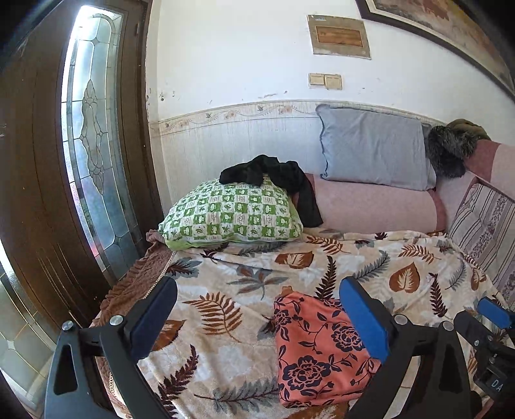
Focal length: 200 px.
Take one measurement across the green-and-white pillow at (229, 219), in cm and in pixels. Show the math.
Real span ≈ 22.1 cm
Endpoints: (227, 184), (231, 241)
Apparent span = √((231 − 227)² + (241 − 184)²) = 57 px
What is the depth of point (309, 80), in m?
0.80
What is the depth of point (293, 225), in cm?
68.0
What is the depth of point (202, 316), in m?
0.44
